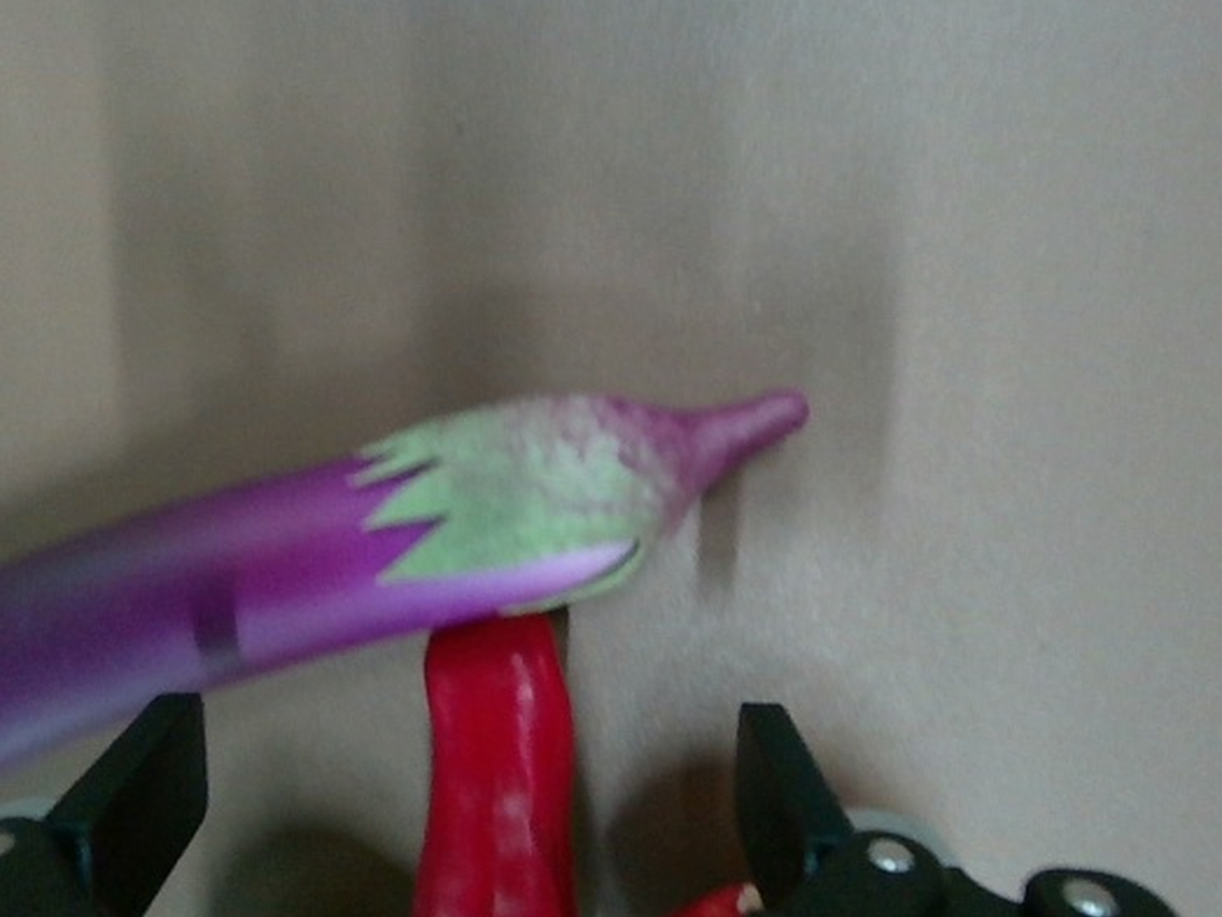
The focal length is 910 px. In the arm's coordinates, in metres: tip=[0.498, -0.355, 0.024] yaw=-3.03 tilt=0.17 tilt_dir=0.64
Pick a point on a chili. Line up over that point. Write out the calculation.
Chili: at (500, 824)
Spot straight below the gripper: (473, 755)
Gap right in the picture ≈ 0.006 m
Gap up in the picture ≈ -0.007 m
Picture right, in the arm's axes = (cos(yaw), sin(yaw)) = (cos(-3.03), sin(-3.03)) = (-0.994, -0.111)
Picture up, in the arm's axes = (-sin(yaw), cos(yaw)) = (0.111, -0.994)
Move = gap right · picture right + gap up · picture up = 0.006 · (-0.994, -0.111) + (-0.007) · (0.111, -0.994) = (-0.007, 0.006) m
Target = tip + move = (0.498, -0.355) + (-0.007, 0.006) = (0.491, -0.349) m
Distance to move = √((-0.007)² + 0.006²) = 0.009 m
Lined up before moving (within 0.02 m)? 0.009 < 0.02, so yes
